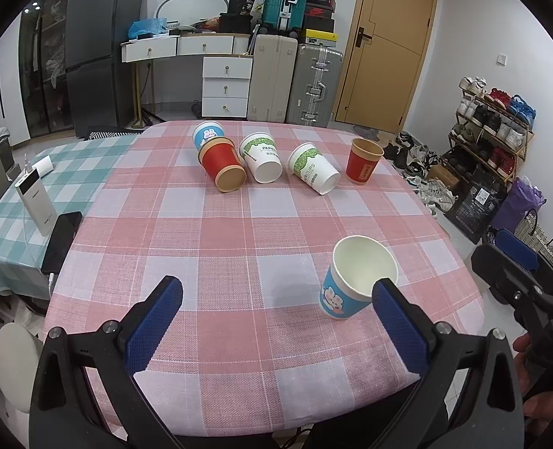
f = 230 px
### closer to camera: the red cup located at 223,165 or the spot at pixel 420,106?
The red cup located at 223,165.

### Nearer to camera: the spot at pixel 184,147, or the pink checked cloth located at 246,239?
The pink checked cloth located at 246,239.

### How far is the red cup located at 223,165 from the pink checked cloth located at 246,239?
13.5 cm.

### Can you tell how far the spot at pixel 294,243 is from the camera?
32.8 cm.

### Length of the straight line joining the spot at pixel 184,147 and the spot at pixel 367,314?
50.3 cm.

